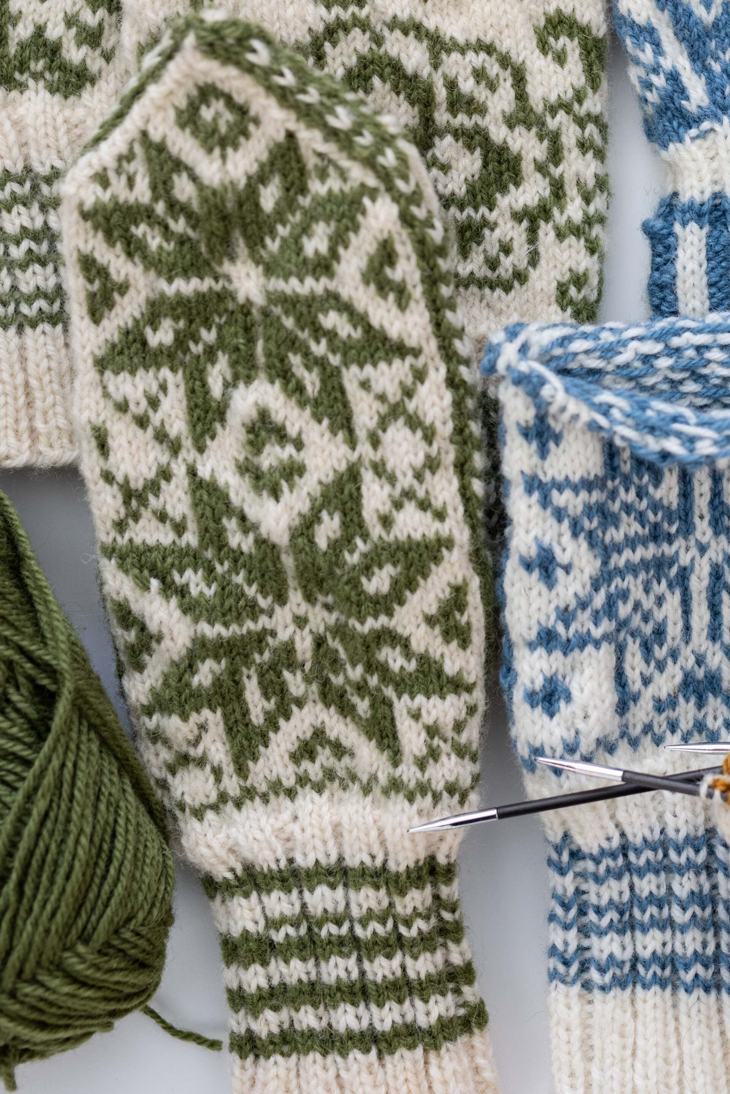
> Find the true width of the loose green yarn tail @ (183, 1033). A rough figure will do. Write numbers in words.
three millimetres
> How far away from the viewer does the loose green yarn tail @ (183, 1033) sit? A rough figure will do. Write numbers in words.
four hundred millimetres
